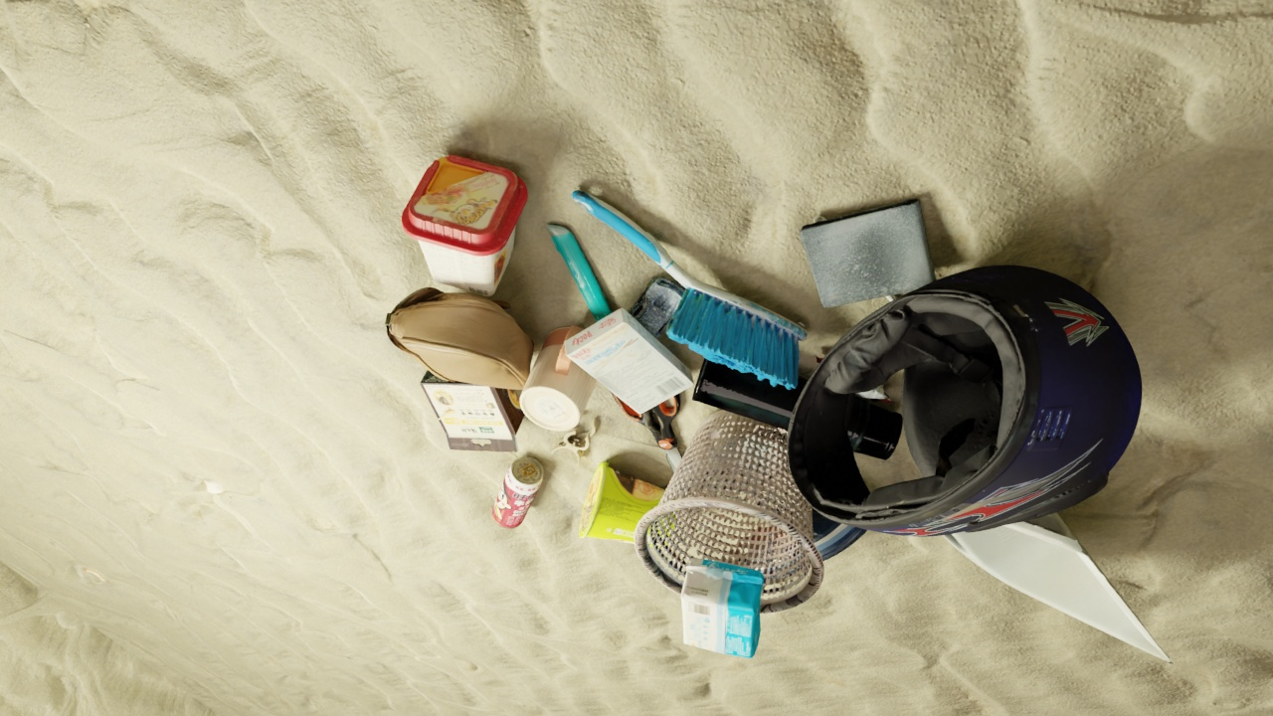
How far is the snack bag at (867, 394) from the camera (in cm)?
106.0
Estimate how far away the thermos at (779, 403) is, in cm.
109.8
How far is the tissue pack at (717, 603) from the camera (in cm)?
108.2
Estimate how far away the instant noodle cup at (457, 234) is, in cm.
100.9
